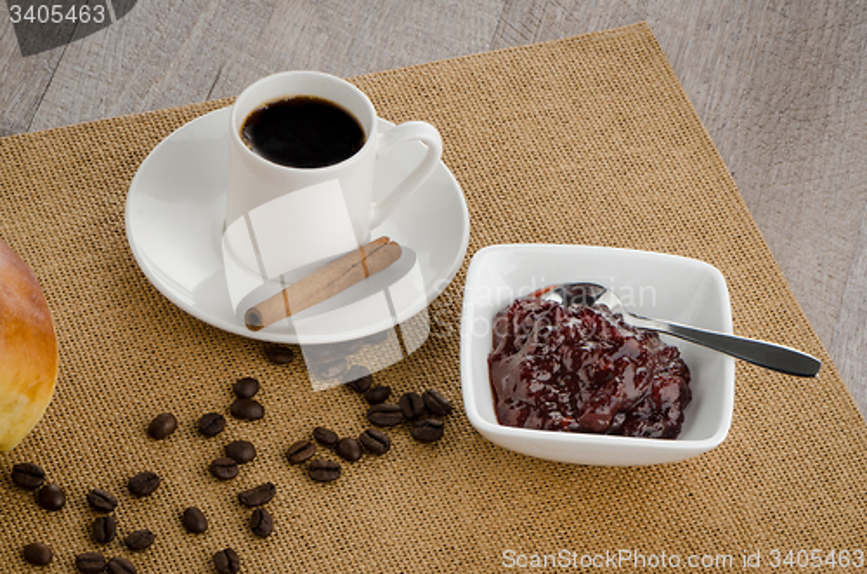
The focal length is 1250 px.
- farther from camera (the spot at pixel <477, 18> vs the white square bowl): The spot at pixel <477, 18>
- the metal spoon seen at <687, 332> distance from the cinnamon stick seen at <325, 283>: 15 centimetres
- the white saucer distance to camera: 53 centimetres
- Distance (the white saucer seen at <200, 208>, the spot at pixel <477, 18>): 22 centimetres
